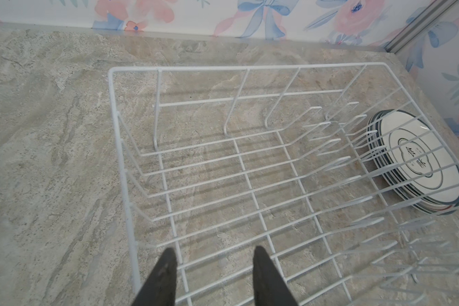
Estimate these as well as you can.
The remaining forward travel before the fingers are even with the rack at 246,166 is 227 mm.
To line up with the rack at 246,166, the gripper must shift right.
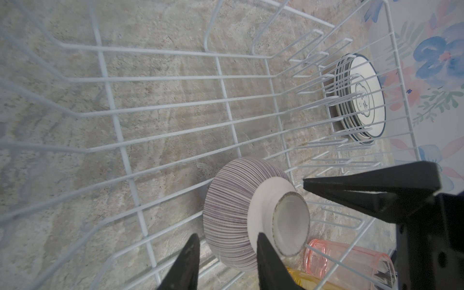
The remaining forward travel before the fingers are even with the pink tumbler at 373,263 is 57 mm.
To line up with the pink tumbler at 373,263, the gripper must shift right.
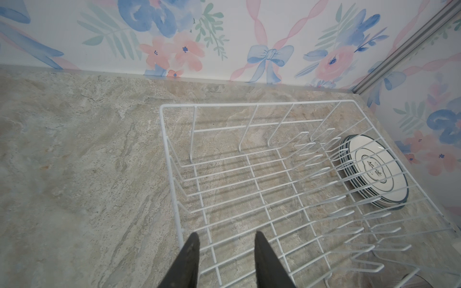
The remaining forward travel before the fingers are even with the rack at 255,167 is 239 mm.
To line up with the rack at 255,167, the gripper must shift right.
